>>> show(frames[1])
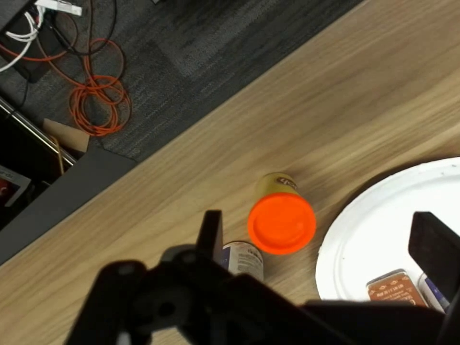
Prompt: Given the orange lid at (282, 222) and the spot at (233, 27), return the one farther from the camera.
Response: The farther one is the spot at (233, 27).

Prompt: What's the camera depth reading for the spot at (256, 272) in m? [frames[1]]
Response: 0.299 m or so.

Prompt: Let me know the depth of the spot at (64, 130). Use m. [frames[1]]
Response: It's 1.440 m away.

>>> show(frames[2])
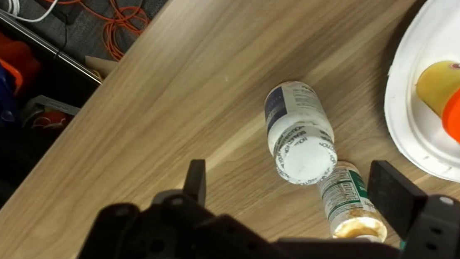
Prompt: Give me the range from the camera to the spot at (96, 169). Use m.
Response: The depth is 0.318 m.

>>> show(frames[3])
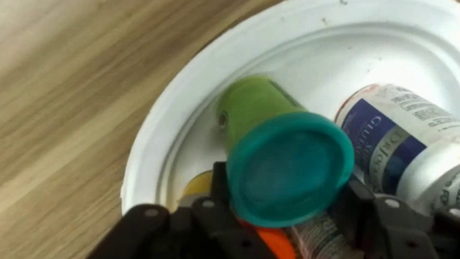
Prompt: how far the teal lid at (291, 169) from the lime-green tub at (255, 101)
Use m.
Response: I get 0.031 m.

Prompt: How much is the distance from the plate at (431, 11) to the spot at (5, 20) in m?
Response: Roughly 0.175 m.

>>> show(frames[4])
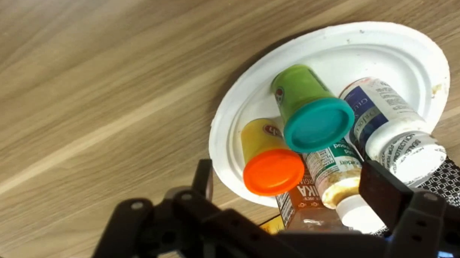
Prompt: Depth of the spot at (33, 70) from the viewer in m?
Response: About 0.206 m.

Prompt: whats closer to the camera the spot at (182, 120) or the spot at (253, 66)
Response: The spot at (253, 66) is the nearer one.

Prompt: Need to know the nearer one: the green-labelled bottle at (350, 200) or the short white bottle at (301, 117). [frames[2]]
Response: Closer: the short white bottle

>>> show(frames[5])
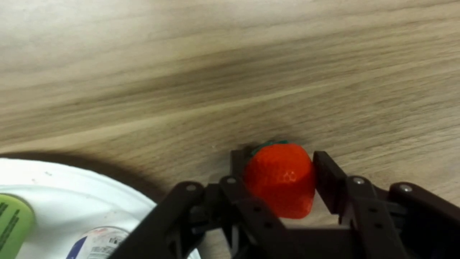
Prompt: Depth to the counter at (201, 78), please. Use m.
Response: Somewhere near 0.162 m.

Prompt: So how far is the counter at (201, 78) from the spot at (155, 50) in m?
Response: It comes to 0.031 m.

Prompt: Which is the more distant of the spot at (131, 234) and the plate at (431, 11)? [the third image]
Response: The plate at (431, 11) is the more distant one.

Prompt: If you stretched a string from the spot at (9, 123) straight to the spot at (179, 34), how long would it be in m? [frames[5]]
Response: roughly 0.114 m

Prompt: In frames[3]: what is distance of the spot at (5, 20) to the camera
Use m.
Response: 0.143 m, roughly.

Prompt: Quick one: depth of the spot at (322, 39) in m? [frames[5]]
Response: About 0.163 m.

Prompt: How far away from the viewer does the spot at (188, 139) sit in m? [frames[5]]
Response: 0.175 m or so.

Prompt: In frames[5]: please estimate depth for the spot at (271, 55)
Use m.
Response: Roughly 0.163 m.

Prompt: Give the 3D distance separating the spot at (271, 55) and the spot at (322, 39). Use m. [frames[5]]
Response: ~0.034 m

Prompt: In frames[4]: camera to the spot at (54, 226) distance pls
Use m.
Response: It's about 0.327 m away.

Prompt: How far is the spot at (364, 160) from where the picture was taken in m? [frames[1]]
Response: 0.290 m or so.

